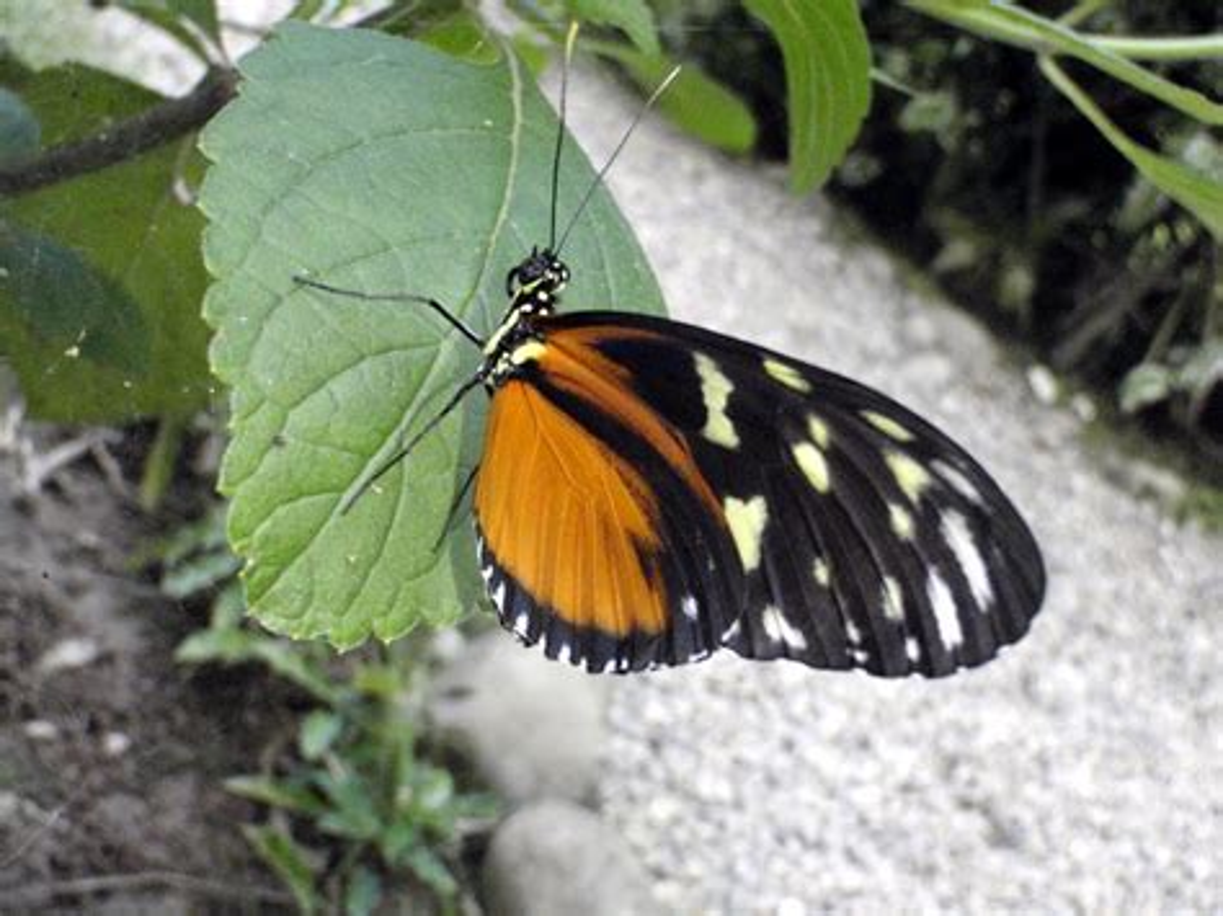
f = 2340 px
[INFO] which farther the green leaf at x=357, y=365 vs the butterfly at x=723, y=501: the butterfly
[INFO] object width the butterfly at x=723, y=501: 7.2 centimetres
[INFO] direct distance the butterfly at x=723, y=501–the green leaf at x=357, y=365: 5.5 centimetres
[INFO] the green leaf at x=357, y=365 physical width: 4.2 centimetres
